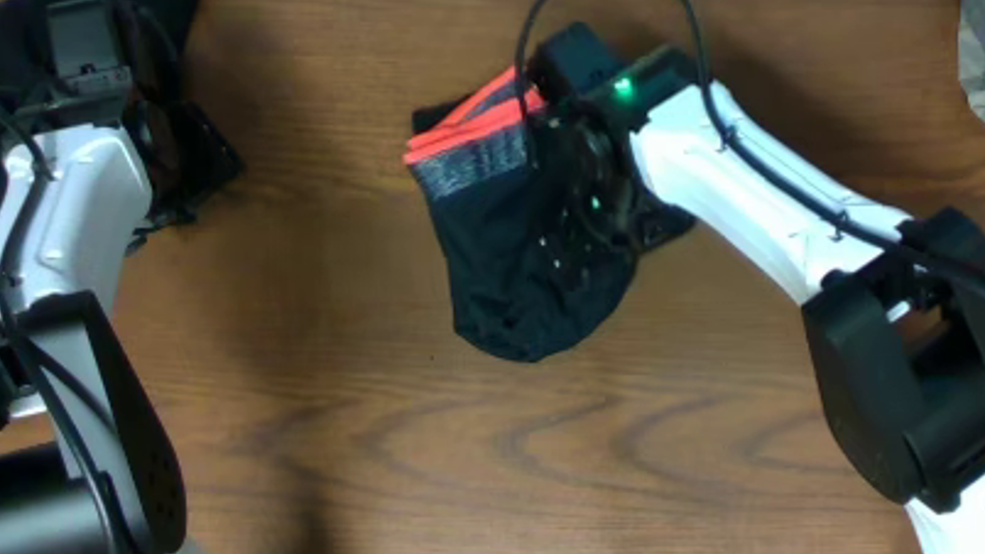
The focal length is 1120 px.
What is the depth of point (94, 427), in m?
0.467
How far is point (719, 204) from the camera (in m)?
0.618
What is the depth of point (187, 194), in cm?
82.5
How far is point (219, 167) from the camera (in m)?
0.830
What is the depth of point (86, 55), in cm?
69.9
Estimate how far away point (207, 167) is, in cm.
82.9
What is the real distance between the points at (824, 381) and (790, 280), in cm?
5.8
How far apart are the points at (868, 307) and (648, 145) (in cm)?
18.4
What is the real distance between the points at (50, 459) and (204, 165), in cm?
38.3
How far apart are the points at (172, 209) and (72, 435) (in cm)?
38.3
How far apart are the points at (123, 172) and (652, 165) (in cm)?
29.7
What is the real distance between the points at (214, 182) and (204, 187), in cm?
0.8
